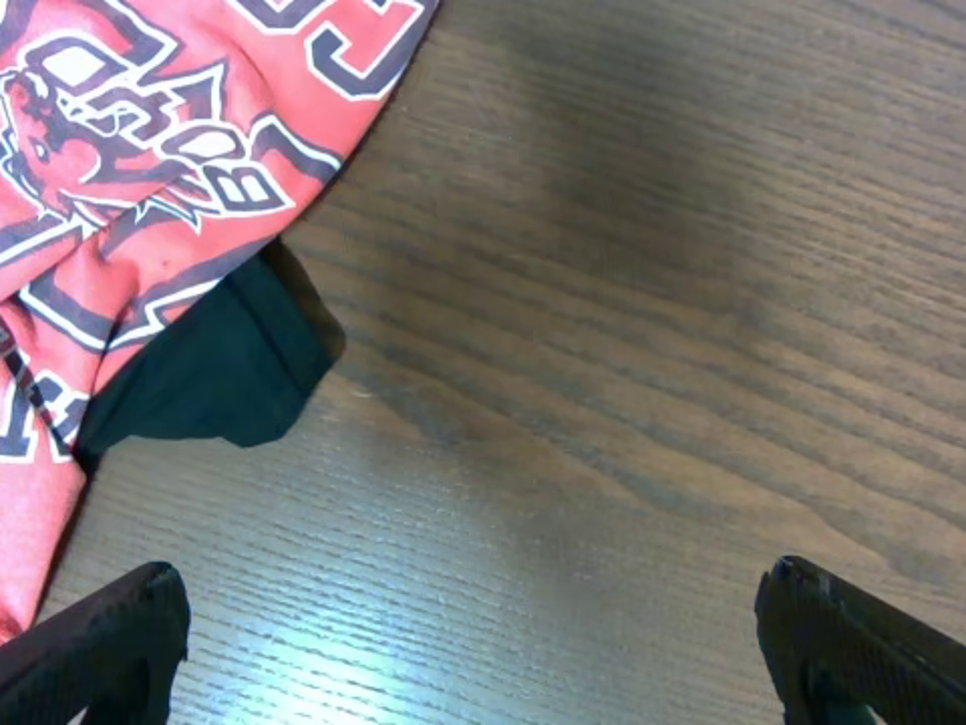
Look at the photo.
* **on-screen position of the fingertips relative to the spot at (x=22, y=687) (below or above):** above
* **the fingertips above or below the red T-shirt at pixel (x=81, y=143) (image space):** below
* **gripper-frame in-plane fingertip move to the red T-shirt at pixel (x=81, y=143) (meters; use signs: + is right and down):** (-0.119, -0.045)
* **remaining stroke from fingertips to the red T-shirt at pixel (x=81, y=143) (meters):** 0.135
